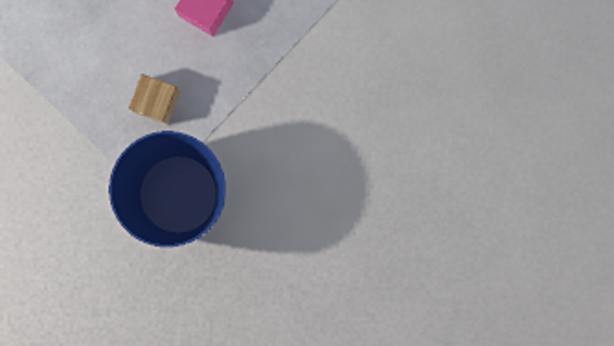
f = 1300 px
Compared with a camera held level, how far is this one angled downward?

86°

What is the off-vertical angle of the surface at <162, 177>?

90°

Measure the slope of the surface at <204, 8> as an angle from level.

0°

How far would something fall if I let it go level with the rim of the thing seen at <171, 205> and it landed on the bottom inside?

7.7 cm

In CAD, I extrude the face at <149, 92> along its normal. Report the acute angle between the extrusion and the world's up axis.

0°

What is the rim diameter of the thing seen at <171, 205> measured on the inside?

8.9 cm

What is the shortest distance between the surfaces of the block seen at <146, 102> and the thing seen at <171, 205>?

1.8 cm

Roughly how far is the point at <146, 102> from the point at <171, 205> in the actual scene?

9.1 cm

